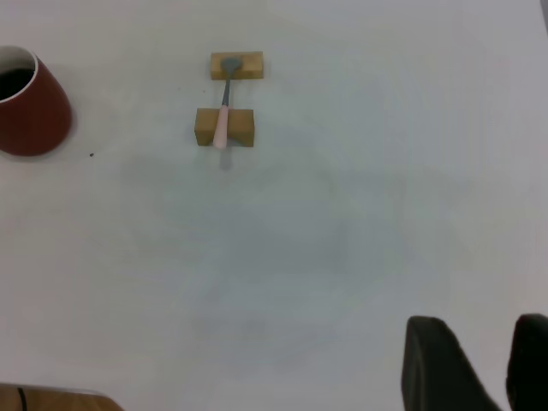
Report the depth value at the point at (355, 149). Roughly 0.565m.
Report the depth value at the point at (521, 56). Roughly 0.633m.
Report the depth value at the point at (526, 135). Roughly 0.576m.
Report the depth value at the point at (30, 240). Roughly 0.511m.
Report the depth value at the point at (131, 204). Roughly 0.531m.
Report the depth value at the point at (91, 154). Roughly 0.560m.
